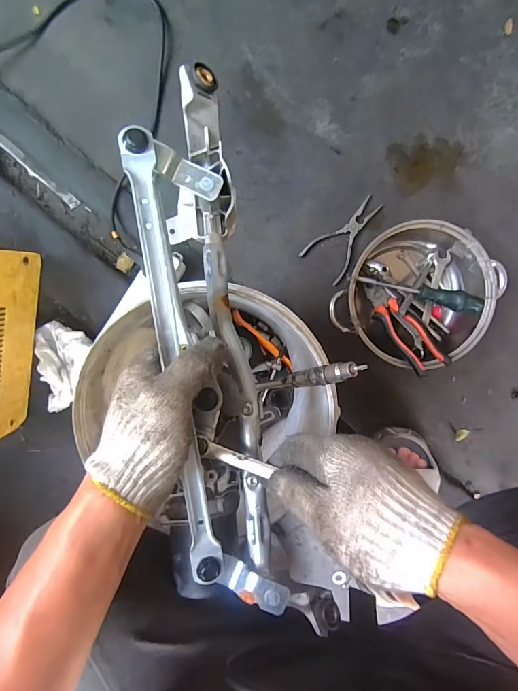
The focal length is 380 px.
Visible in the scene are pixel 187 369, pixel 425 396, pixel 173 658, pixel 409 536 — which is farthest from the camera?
pixel 425 396

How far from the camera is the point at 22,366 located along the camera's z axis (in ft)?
2.022

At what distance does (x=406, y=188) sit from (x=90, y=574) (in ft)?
2.194

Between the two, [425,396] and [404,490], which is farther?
[425,396]

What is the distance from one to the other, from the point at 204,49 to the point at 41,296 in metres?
0.467

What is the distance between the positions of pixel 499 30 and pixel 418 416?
63.9 centimetres

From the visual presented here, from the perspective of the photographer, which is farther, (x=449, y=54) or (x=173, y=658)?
(x=449, y=54)

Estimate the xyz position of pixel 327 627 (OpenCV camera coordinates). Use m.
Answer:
(0.057, 0.236, 0.317)

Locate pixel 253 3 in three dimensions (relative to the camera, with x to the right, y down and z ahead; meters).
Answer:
(-0.009, -0.517, 0.573)

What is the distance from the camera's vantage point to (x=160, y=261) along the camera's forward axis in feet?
0.969

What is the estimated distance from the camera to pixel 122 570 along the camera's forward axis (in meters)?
0.269

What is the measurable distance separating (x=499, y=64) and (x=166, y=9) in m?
0.533

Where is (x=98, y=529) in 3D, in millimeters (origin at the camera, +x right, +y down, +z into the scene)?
(-102, 118, 242)

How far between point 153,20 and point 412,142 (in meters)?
0.445

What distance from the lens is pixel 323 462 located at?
26.2cm

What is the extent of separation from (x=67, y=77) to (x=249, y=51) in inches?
11.14

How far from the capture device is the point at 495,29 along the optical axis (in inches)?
23.83

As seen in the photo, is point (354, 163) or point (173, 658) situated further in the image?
point (354, 163)

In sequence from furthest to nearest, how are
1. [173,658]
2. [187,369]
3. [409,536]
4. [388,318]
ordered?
[388,318], [173,658], [187,369], [409,536]

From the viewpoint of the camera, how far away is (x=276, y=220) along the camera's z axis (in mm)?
627

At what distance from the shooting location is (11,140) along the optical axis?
0.589 meters

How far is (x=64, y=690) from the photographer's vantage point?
0.802 ft

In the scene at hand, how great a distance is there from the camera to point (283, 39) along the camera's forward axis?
58.5 cm
